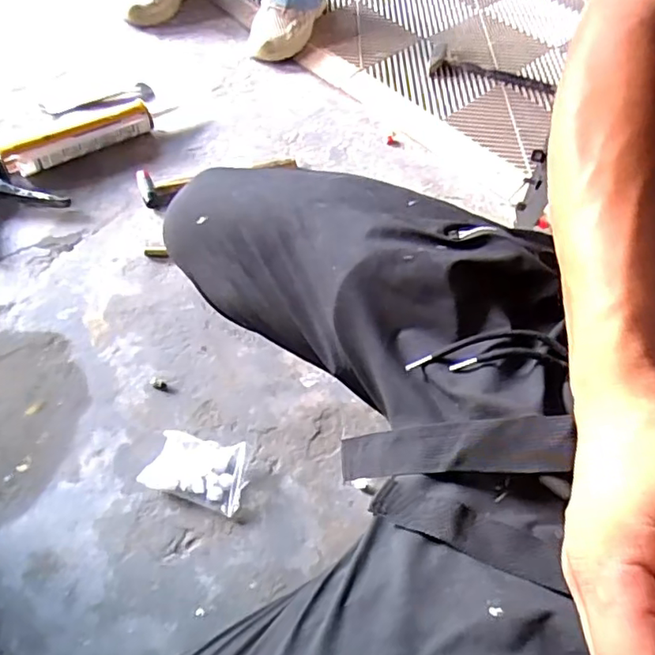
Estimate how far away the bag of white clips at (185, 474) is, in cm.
62.1
